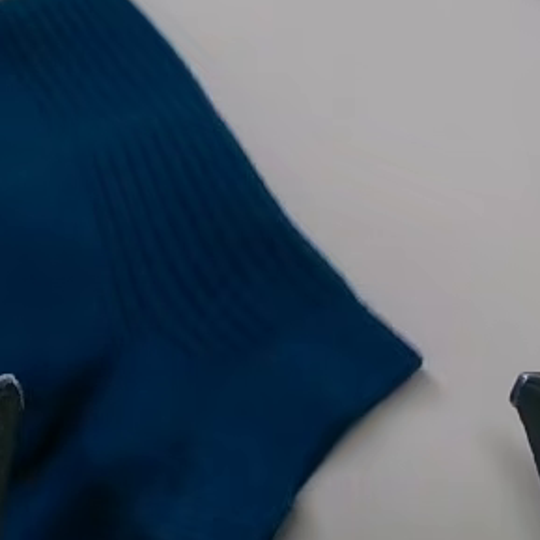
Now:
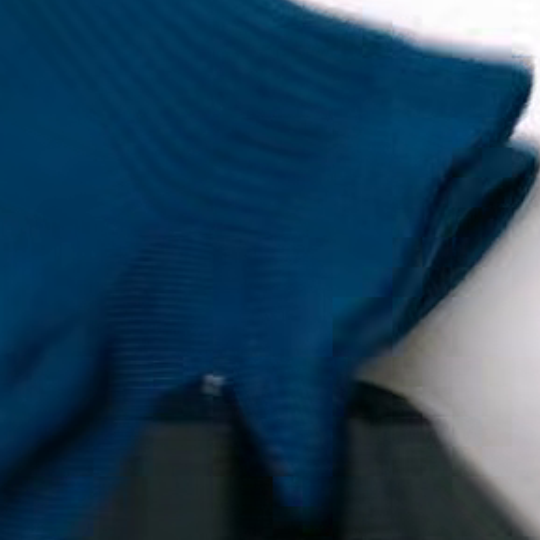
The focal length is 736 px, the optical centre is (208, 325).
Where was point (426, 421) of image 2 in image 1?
on the gripper
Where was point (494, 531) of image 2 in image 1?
on the gripper
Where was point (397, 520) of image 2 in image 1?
on the gripper
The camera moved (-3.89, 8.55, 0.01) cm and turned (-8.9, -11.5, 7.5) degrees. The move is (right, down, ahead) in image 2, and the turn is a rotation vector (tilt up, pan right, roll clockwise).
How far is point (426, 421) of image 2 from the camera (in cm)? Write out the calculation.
In image 1: it moves with the camera, so can't triangulate
Depth ≈ 7.7 cm
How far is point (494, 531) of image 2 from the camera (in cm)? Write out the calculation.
In image 1: it moves with the camera, so can't triangulate
Depth ≈ 6.6 cm
